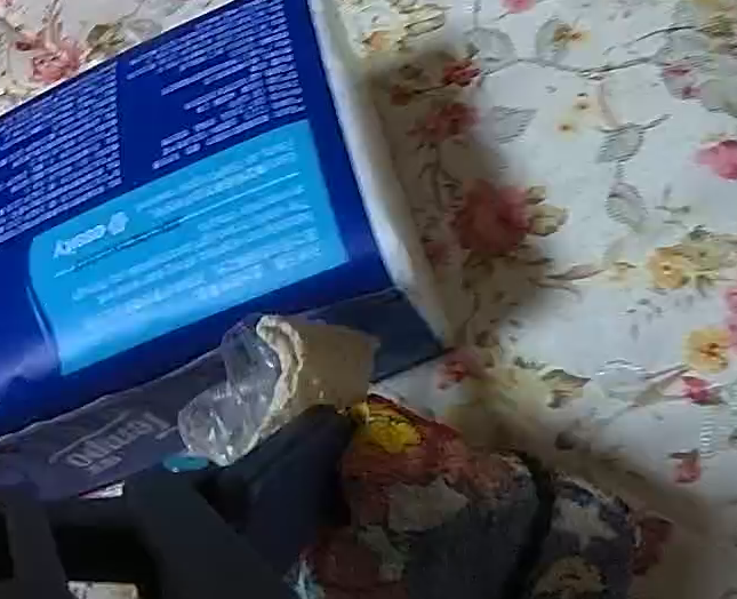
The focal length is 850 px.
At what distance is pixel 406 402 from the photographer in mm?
209

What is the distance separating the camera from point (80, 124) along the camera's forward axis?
0.203 metres

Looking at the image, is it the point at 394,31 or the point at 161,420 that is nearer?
the point at 161,420

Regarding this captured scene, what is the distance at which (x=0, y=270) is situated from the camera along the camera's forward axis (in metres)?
0.193

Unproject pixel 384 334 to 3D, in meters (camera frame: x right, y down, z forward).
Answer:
(0.003, 0.008, 0.187)

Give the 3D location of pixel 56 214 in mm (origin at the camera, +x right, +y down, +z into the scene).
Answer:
(-75, -18, 194)

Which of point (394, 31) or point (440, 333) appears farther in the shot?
point (394, 31)

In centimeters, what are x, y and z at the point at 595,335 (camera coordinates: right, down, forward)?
(5.4, 0.9, 20.0)

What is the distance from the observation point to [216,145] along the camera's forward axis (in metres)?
0.186

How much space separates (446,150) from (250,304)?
0.287 feet

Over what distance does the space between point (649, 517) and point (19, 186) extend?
0.556 feet

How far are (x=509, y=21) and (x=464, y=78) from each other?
24mm

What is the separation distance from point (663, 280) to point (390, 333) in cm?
6.9

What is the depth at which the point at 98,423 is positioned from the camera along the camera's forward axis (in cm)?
19.4

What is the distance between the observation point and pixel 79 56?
29.1 cm

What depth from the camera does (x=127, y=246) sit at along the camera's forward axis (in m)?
0.184

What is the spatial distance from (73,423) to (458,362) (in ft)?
0.310

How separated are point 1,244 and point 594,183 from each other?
15.2 centimetres

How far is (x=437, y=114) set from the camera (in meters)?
0.239

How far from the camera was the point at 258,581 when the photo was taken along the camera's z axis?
0.075m

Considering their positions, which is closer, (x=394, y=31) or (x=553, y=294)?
(x=553, y=294)
